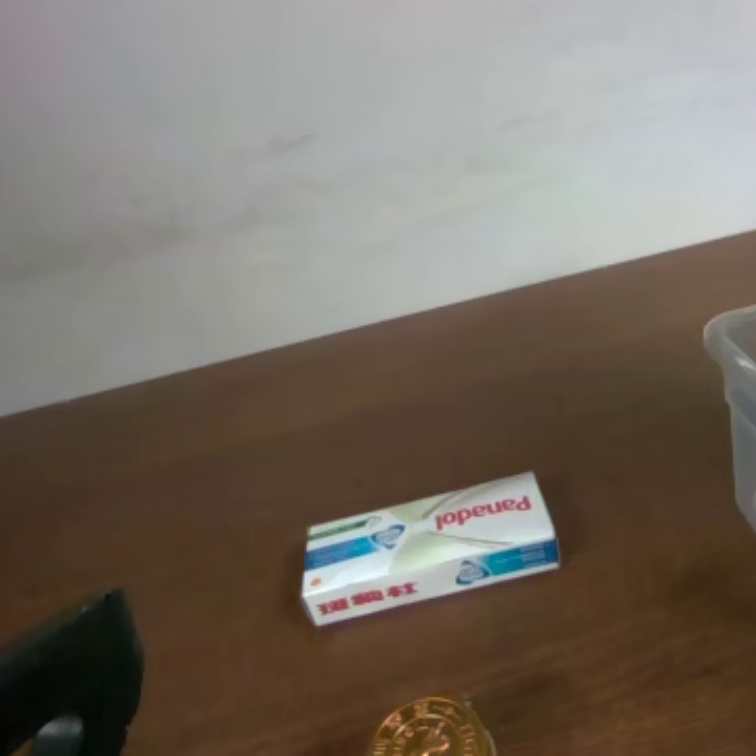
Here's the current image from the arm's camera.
the box at (456, 542) depth along approach from the jaw tips	7.4 in.
